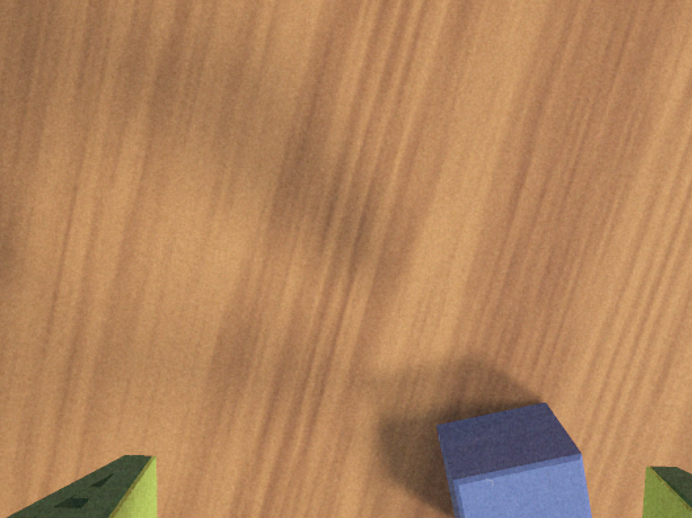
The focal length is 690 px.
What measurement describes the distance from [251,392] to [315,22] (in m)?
0.09

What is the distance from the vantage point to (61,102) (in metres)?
0.15

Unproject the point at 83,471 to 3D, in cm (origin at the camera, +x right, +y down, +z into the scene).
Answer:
(-6.2, 5.1, 16.7)

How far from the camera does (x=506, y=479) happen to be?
0.458ft

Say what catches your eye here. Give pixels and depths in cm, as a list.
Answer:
- cube [518,485]: 14.0 cm

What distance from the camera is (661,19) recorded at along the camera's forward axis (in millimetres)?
146

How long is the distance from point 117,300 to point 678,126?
0.432ft

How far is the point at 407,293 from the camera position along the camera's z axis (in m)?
0.16

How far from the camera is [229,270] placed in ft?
0.52

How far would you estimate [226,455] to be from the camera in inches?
6.57

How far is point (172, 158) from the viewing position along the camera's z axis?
0.15 metres

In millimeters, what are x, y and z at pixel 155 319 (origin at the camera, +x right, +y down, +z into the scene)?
(-44, 14, 160)

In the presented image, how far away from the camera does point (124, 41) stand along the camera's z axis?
0.15 meters
